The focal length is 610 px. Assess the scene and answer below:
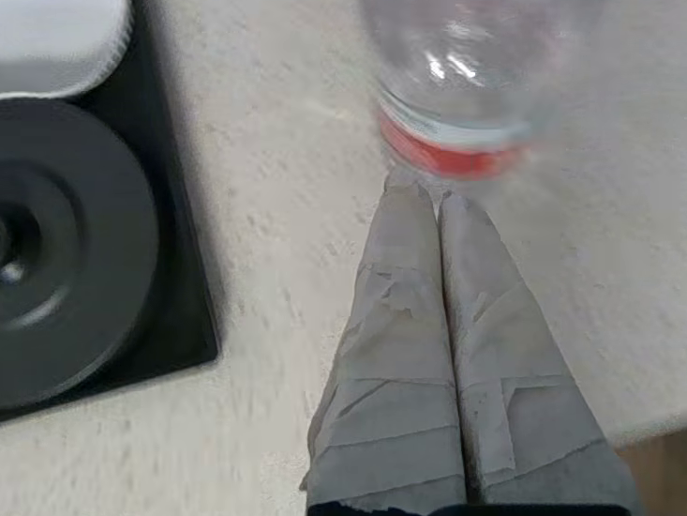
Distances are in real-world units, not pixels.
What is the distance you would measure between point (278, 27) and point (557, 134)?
144 millimetres

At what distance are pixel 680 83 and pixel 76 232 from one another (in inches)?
10.93

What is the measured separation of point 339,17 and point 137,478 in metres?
0.23

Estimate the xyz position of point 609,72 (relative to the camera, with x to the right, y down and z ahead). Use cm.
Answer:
(12.0, -8.3, 26.0)

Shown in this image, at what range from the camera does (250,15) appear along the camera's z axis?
0.30 metres

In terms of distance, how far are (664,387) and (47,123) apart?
0.975 feet

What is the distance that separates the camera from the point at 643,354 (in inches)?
9.68

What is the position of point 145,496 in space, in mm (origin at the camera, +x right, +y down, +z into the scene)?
(-82, 100, 257)

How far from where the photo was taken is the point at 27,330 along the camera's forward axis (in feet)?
0.90

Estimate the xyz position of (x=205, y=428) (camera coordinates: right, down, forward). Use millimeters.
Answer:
(-58, 72, 261)

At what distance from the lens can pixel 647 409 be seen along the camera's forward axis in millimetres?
242

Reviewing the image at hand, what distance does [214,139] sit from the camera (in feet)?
0.96

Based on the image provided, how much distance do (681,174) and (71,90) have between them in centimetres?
28.2

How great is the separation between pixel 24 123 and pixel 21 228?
51 millimetres

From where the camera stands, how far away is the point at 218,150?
29.3 cm

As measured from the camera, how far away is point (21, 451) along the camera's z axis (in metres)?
0.27

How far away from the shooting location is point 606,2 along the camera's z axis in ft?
0.87

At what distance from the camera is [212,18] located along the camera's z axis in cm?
29.6
